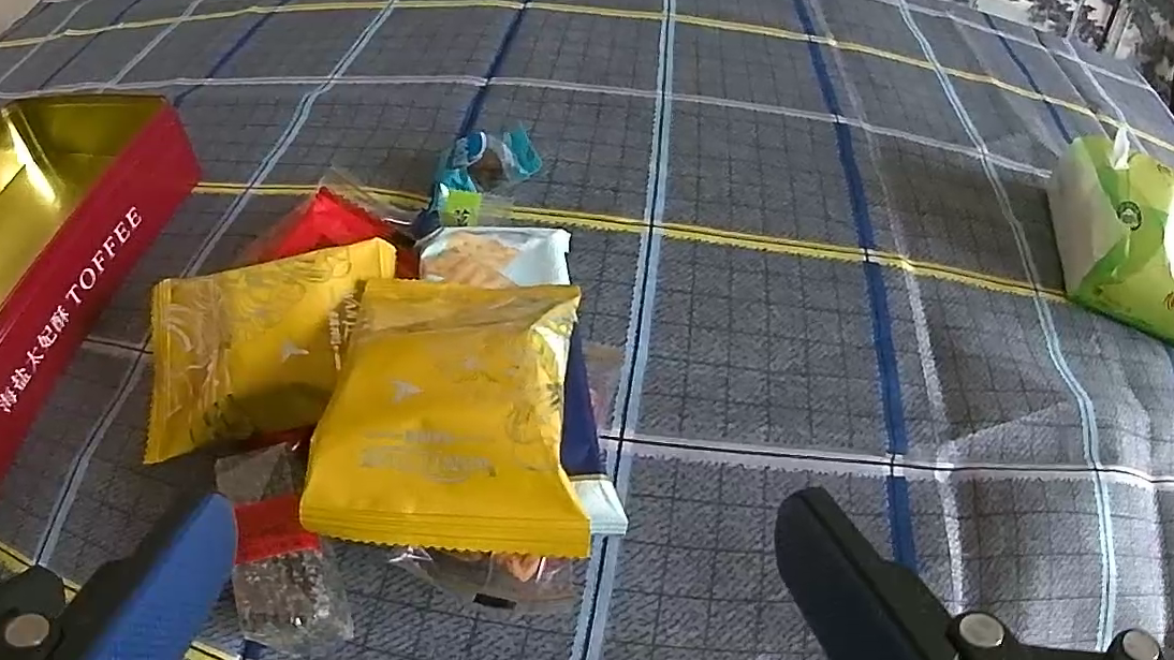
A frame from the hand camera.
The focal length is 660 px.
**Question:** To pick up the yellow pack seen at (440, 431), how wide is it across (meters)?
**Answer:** Approximately 0.062 m.

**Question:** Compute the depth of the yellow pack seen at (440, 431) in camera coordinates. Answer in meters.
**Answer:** That's 0.164 m.

